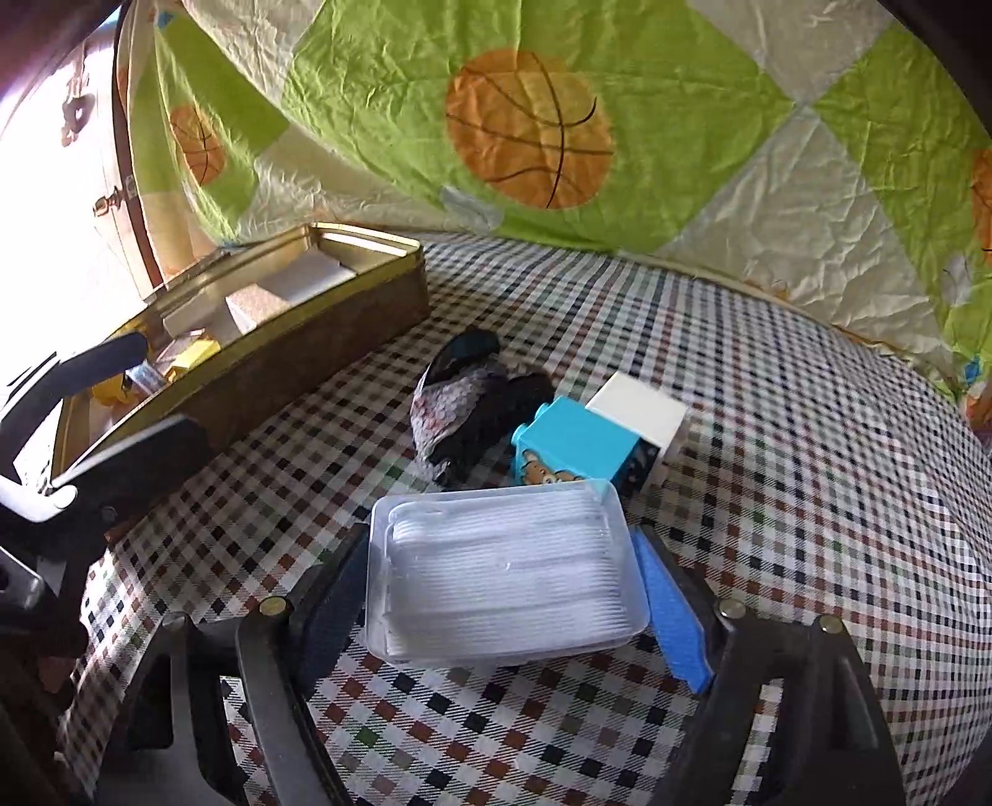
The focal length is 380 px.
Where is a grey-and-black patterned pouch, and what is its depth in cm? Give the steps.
Pixel: (472, 403)
Edge pixels: (415, 462), (506, 364)
Size in the image = √((506 - 415)² + (462 - 364)²) = 134 px
True size ≈ 5.9 cm
Distance = focal length · true size / size in the image = 380 · 5.9 / 134 = 16.7 cm
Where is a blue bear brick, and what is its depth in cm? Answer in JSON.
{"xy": [574, 447], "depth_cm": 13.6}
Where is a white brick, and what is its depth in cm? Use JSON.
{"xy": [639, 413], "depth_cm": 14.9}
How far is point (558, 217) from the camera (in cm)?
31.7
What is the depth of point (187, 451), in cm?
7.9
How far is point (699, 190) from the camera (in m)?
0.245
